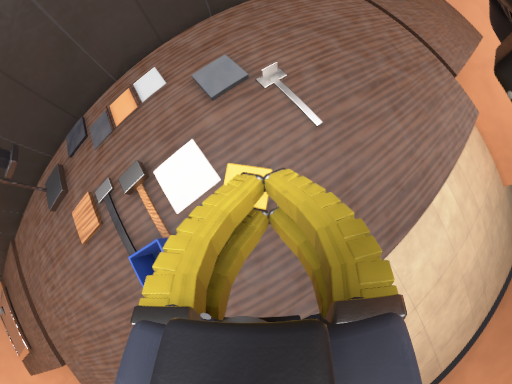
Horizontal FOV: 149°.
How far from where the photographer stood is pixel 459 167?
1.117 meters

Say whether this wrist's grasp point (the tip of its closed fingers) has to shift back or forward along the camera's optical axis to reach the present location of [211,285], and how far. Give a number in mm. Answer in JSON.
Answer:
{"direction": "back", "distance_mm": 49}

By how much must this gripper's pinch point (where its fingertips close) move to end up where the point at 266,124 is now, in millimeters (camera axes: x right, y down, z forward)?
(11, -126, 194)

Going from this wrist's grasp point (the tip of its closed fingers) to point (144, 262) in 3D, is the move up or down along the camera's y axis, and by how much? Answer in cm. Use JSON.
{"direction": "down", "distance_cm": 11.3}

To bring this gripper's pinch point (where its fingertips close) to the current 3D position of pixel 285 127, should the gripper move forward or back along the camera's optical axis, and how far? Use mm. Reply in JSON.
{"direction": "forward", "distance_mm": 190}

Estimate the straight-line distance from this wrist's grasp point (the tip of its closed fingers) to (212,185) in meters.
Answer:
0.200

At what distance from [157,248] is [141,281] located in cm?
6.8

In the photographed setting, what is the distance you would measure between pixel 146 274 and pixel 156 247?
0.049 meters

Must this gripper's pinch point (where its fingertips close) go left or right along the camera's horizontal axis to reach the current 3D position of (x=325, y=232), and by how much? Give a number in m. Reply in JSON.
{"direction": "right", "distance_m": 0.022}

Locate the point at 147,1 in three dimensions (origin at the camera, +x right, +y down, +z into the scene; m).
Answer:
(-0.278, -0.488, 0.279)

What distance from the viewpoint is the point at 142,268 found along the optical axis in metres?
0.267

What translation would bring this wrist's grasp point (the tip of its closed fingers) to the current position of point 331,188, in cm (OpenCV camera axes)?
(11.8, -1.1, 16.8)

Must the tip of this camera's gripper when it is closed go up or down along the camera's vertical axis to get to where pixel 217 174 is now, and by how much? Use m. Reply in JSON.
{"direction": "up", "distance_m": 0.035}

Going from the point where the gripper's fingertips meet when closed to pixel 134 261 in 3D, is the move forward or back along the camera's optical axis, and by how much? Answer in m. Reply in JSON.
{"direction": "forward", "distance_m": 0.111}

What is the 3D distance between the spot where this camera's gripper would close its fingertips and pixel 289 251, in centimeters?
18.9

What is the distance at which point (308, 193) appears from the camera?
10.4 cm

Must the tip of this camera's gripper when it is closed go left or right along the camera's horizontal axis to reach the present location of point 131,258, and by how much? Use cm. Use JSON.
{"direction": "left", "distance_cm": 20.3}

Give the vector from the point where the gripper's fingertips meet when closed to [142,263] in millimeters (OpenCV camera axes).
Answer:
(-195, 113, 127)

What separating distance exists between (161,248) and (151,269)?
0.256 ft

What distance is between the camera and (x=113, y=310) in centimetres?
31.0
